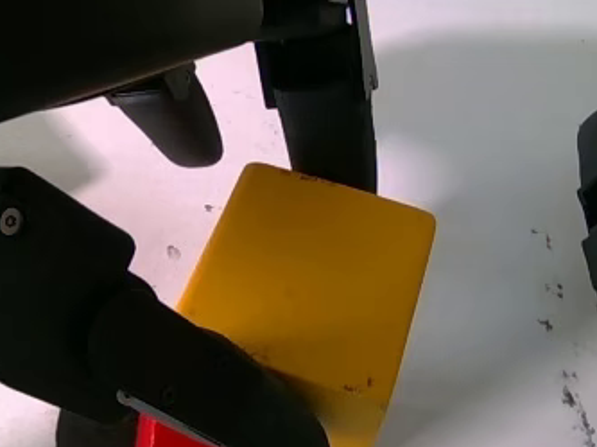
Say the depth of point column 113, row 122.
(a) 280 millimetres
(b) 166 millimetres
(c) 796 millimetres
(d) 472 millimetres
Answer: (a) 280 millimetres
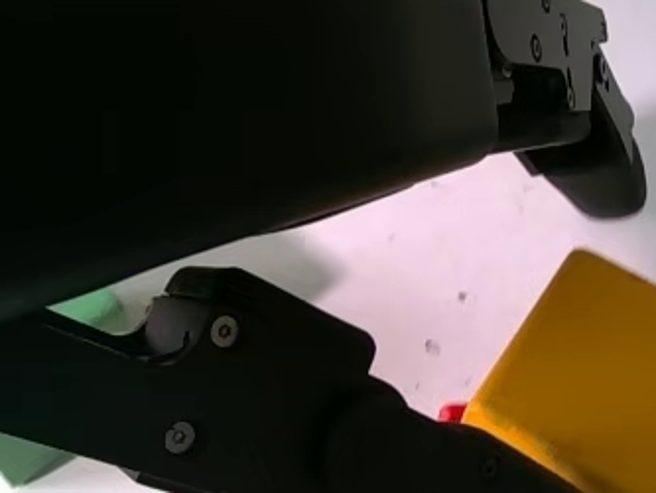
Say the depth of point column 424, row 320.
(a) 436 millimetres
(b) 1128 millimetres
(c) 271 millimetres
(d) 702 millimetres
Answer: (c) 271 millimetres
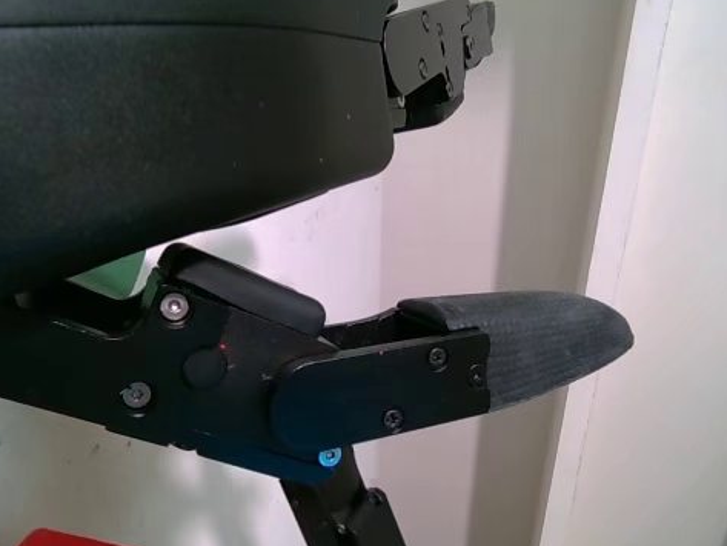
Say the depth of point column 689, row 428.
(a) 1080 millimetres
(b) 409 millimetres
(c) 665 millimetres
(d) 1755 millimetres
Answer: (c) 665 millimetres
